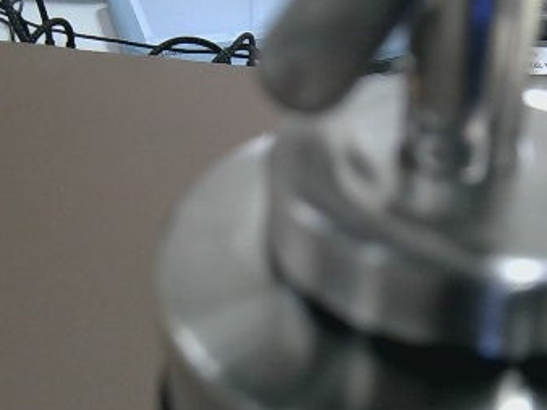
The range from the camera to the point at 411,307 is 15 centimetres.
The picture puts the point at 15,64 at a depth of 47 centimetres.
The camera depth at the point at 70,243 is 33 centimetres.
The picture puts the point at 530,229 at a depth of 16 centimetres.
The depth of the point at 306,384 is 15 centimetres.
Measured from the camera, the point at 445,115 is 16 centimetres away.
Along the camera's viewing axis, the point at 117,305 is 30 centimetres out.
